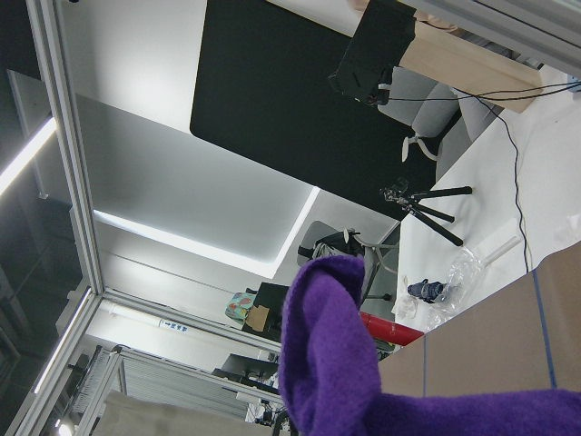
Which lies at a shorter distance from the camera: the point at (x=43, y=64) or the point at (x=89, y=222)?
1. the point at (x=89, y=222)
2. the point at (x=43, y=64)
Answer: 2. the point at (x=43, y=64)
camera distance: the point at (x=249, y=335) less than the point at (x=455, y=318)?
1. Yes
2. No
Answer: 2. No
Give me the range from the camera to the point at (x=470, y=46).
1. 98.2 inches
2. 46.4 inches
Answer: 2. 46.4 inches
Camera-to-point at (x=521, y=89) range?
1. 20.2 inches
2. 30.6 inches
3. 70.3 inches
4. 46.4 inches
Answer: 4. 46.4 inches
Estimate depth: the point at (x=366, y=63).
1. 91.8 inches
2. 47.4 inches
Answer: 2. 47.4 inches
